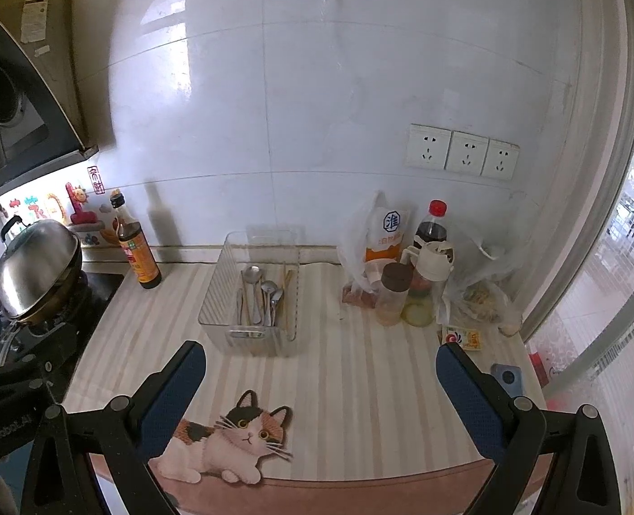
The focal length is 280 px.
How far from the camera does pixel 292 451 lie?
0.343m

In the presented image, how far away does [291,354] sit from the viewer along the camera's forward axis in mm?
482

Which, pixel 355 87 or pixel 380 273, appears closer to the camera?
pixel 355 87

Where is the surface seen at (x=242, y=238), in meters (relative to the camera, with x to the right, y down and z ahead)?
(-0.176, -0.045, 0.638)

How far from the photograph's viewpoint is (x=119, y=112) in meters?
0.419

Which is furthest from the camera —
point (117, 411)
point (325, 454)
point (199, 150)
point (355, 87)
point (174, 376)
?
point (199, 150)

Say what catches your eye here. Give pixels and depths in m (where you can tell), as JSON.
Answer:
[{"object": "clear bin", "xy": [231, 300]}, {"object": "spoons", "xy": [266, 296], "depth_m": 0.585}]

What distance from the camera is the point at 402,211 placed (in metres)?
0.543

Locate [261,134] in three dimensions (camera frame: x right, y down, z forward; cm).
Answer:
(-10.5, -23.1, 47.7)

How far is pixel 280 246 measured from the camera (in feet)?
2.110

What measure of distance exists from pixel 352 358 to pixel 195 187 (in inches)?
18.60

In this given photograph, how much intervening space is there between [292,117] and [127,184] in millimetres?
420

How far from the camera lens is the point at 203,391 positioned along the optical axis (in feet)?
1.361

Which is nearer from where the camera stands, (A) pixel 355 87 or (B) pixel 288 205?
(A) pixel 355 87

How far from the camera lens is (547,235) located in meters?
0.451

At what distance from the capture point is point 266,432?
0.367m

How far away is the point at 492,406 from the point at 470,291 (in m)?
0.534

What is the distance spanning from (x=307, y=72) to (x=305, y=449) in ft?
1.996
